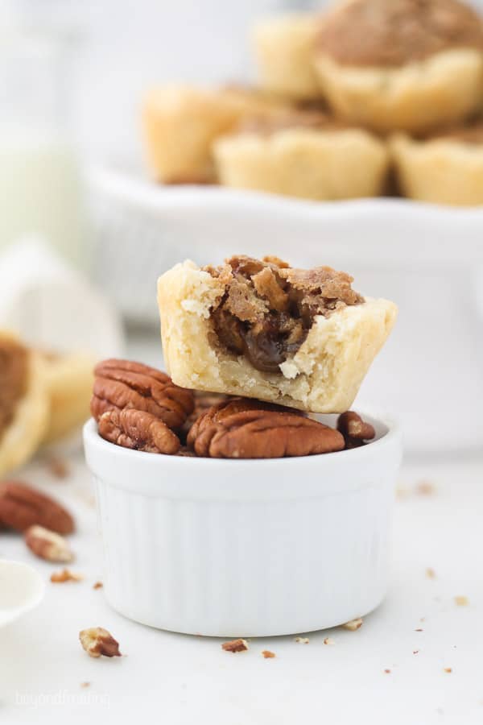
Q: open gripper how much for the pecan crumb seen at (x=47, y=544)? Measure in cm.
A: 0.7
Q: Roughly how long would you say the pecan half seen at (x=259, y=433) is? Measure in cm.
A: 3.1
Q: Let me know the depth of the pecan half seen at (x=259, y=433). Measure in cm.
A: 31.0
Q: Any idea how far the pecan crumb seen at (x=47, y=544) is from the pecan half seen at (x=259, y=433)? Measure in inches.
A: 3.4
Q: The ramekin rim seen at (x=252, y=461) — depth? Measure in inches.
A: 12.2
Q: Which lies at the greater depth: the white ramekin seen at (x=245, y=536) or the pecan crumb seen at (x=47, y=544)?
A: pecan crumb
